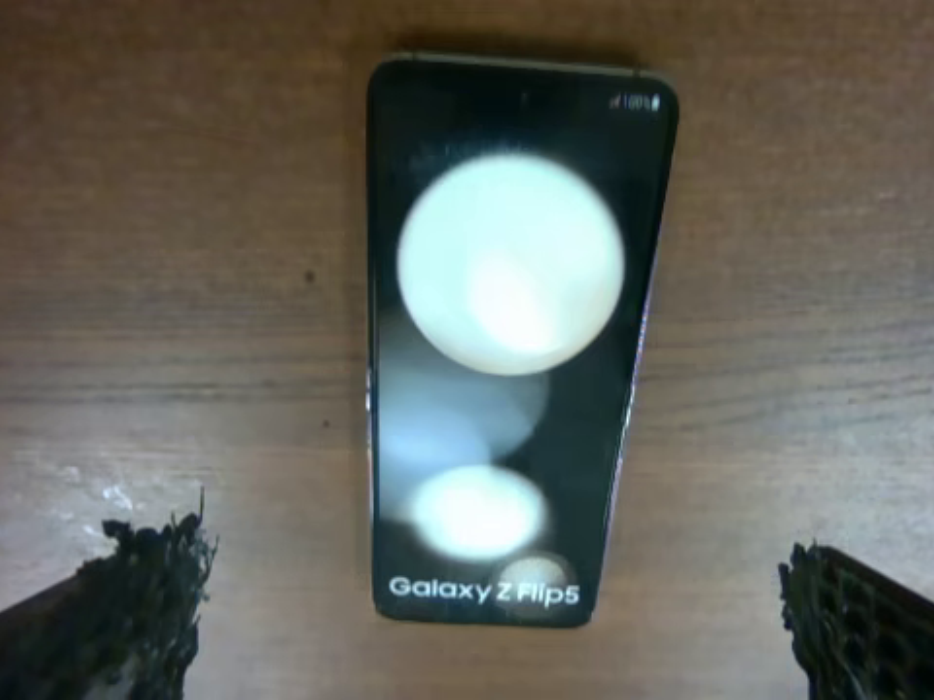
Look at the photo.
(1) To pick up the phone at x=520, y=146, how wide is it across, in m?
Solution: 0.071 metres.
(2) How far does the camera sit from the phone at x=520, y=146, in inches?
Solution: 5.8 inches.
